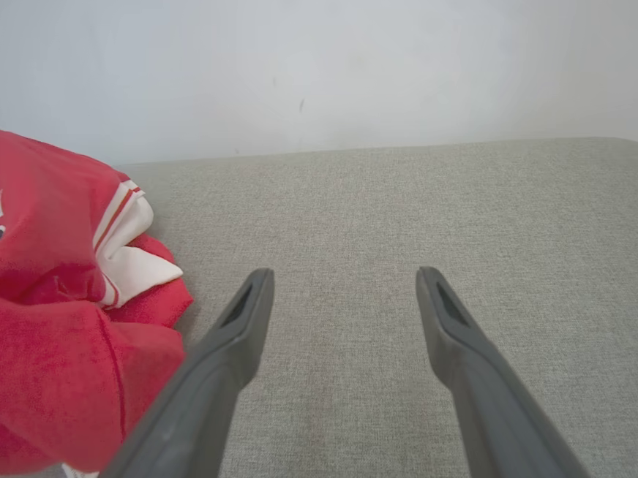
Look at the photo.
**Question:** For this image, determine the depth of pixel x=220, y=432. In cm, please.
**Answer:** Approximately 7.2 cm.

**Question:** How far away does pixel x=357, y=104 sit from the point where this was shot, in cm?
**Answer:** It's about 50.1 cm away.

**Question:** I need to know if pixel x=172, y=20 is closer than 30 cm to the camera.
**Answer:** No

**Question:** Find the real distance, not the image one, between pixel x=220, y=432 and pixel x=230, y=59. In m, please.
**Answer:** approx 0.504 m

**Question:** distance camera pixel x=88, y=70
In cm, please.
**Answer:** 51.5 cm, roughly.

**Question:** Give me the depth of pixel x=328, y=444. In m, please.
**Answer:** Depth: 0.176 m.

